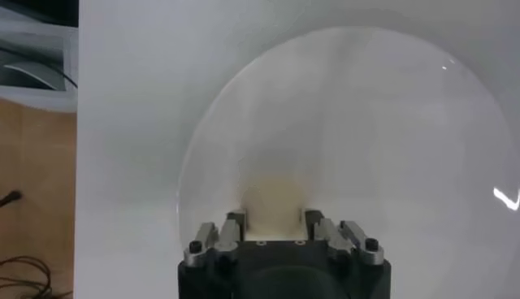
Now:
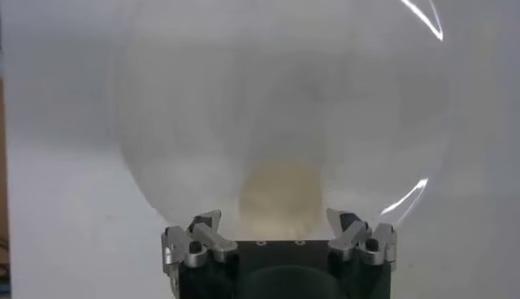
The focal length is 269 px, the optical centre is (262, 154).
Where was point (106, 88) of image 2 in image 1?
[169, 191]
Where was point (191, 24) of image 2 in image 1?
[255, 133]
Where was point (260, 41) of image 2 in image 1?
[321, 146]
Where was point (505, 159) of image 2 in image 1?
out of view
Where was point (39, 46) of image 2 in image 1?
[109, 152]
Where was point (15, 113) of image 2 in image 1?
[85, 214]
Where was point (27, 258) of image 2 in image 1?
out of view
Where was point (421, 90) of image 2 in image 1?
[484, 195]
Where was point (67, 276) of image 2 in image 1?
out of view
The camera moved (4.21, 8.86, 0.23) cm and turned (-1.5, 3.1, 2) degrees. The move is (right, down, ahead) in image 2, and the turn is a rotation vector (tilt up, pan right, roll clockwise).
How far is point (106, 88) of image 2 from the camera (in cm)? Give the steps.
Match in image 1: (169, 191)
Lens distortion: small
Without the rotation = (169, 191) rotated by (1.5, -3.1, -2) degrees = (154, 188)
Disparity in y = 188 − 88 = 100 px
Pixels from centre = 188 − 154 = 34 px
Depth = (focal length × move down − pixels from centre × move ahead) ÷ disparity = (269 × 8.86 − 34 × 0.23) ÷ 100 = (2383.34 − 7.82) ÷ 100 = 2375.52 ÷ 100 = 23.8 cm
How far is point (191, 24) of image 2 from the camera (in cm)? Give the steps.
Match in image 1: (255, 133)
Lens distortion: small
Without the rotation = (255, 133) rotated by (1.5, -3.1, -2) degrees = (240, 126)
Disparity in y = 126 − 24 = 102 px
Pixels from centre = 126 − 154 = -28 px
Depth = (focal length × move down − pixels from centre × move ahead) ÷ disparity = (269 × 8.86 − (-28) × 0.23) ÷ 102 = (2383.34 − (-6.44)) ÷ 102 = 2389.78 ÷ 102 = 23.4 cm
